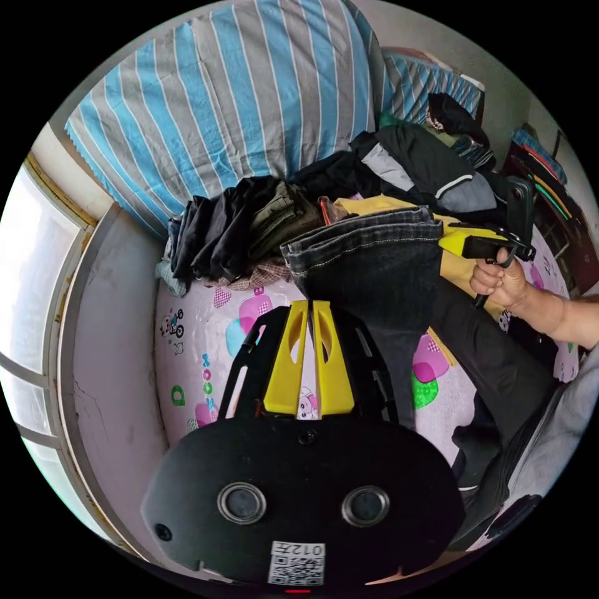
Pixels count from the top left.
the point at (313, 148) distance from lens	20.9 in
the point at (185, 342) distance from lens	23.1 in
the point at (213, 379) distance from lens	20.4 in
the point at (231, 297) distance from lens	23.9 in
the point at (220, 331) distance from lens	22.4 in
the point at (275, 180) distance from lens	21.9 in
